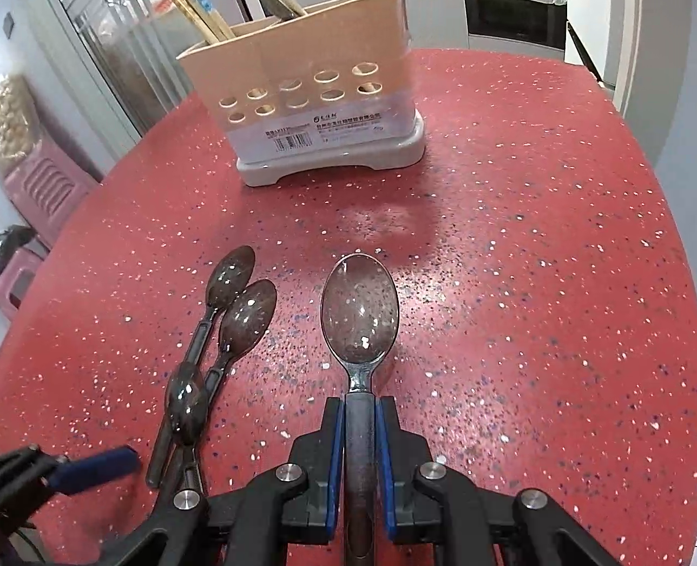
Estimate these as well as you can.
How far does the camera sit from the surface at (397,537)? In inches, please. 2.3 in.
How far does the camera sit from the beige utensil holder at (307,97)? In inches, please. 7.6 in.
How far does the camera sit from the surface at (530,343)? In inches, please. 5.6 in.
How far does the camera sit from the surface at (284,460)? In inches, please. 5.4 in.
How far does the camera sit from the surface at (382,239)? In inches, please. 7.9 in.
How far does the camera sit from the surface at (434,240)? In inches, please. 7.5 in.
